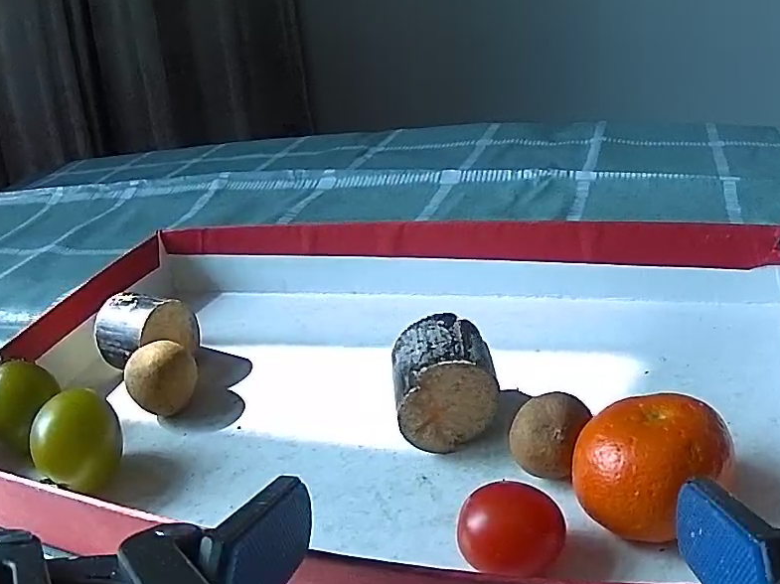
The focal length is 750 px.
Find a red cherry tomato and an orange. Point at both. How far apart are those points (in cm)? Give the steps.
Red cherry tomato: at (511, 525), depth ≈ 18.1 cm
Orange: at (638, 449), depth ≈ 18.6 cm
Difference in the image plane ≈ 3.8 cm
Depth difference = 18.6 − 18.1 = 0.5 cm
Distance = √(difference in the image plane² + depth difference²) = √(3.8² + 0.5²) = 3.8 cm
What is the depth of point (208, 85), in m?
1.19
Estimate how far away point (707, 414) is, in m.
0.20
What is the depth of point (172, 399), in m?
0.26
